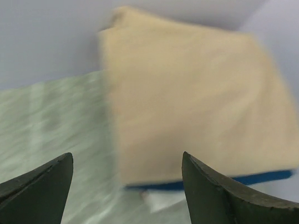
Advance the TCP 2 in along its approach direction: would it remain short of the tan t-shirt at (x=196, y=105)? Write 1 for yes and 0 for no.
1
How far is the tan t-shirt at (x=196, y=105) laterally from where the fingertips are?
0.081 m to the right
